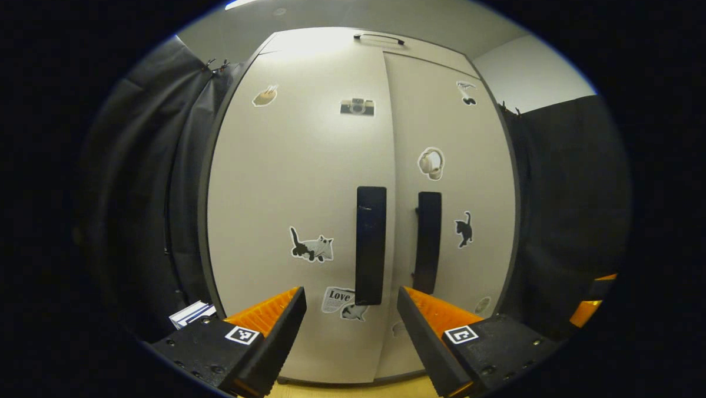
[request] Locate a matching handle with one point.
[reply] (428, 242)
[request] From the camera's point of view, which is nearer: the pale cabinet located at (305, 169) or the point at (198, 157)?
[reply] the pale cabinet located at (305, 169)
